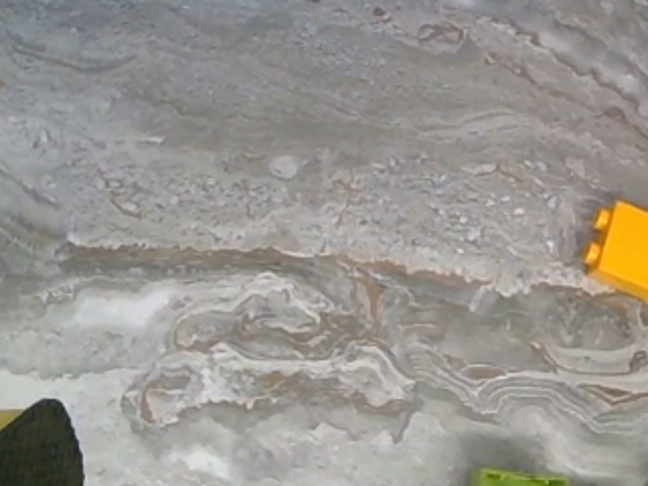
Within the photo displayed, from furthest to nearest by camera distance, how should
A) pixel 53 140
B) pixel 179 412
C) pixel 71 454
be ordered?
pixel 53 140, pixel 179 412, pixel 71 454

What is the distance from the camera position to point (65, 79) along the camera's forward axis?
1.105 feet

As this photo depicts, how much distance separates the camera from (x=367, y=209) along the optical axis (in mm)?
328

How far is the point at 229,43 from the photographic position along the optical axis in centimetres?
34.4

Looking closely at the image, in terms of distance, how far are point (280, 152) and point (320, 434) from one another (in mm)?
112

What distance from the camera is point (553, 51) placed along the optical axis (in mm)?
351

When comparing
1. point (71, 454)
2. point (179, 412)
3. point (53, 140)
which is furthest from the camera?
point (53, 140)

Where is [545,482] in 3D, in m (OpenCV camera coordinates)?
(0.079, 0.086, 0.285)

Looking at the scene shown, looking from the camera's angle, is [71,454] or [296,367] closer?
[71,454]

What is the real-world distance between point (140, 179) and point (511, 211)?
151 millimetres

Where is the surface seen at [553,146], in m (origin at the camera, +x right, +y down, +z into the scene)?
(0.101, -0.042, 0.339)

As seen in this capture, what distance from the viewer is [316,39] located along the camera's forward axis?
1.139 feet

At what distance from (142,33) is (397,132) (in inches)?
4.57

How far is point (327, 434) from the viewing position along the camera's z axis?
30.5cm

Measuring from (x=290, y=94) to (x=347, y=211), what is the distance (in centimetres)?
5.7

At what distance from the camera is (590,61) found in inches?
13.81

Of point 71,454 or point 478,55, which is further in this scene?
point 478,55

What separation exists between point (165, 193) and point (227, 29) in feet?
0.255

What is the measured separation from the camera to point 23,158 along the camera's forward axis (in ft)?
1.075

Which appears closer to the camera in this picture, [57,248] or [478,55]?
[57,248]

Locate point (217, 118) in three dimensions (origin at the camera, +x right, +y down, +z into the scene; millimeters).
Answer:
(-43, -52, 335)

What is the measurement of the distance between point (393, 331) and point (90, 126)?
14.6 cm

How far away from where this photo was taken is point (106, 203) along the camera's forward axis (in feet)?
1.063
